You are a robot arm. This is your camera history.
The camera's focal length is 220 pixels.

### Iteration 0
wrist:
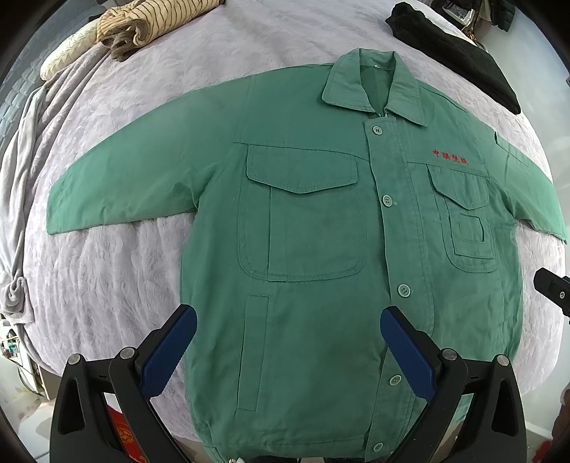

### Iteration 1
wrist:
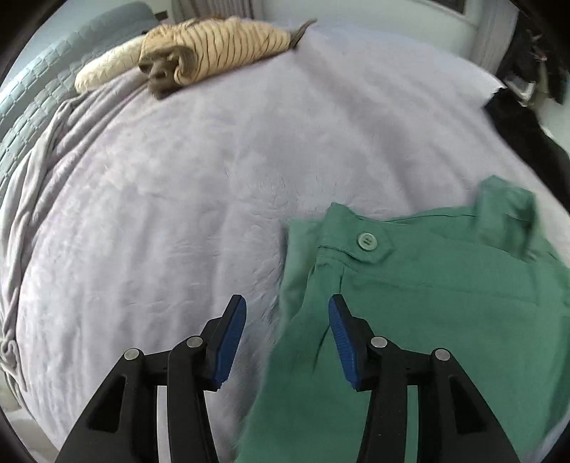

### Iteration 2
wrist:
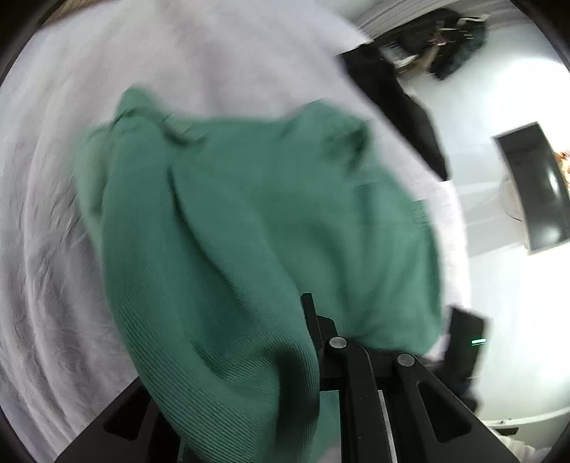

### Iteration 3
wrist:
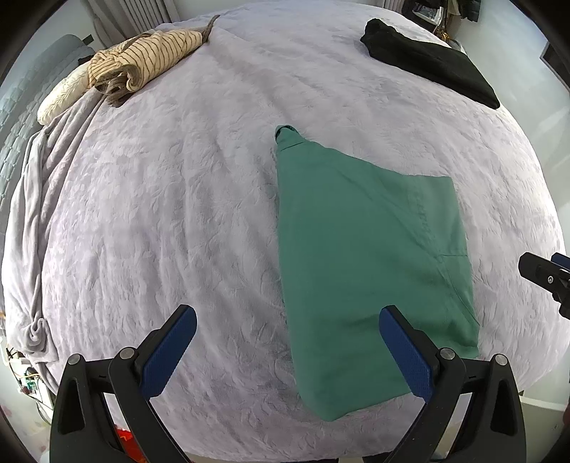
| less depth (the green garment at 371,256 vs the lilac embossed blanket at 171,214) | the green garment |
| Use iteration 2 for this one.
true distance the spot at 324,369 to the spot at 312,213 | 14 cm |
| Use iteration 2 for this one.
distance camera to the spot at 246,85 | 19 cm |
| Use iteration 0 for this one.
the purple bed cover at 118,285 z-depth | 22 cm |
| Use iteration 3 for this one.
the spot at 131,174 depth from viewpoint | 33 cm |
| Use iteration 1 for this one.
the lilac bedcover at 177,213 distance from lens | 20 cm |
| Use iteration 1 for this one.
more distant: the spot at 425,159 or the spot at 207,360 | the spot at 425,159 |
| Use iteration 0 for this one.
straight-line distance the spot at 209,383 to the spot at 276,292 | 12 cm |
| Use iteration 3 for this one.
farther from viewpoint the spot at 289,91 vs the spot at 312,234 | the spot at 289,91 |
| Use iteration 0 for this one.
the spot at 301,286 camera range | 21 cm |
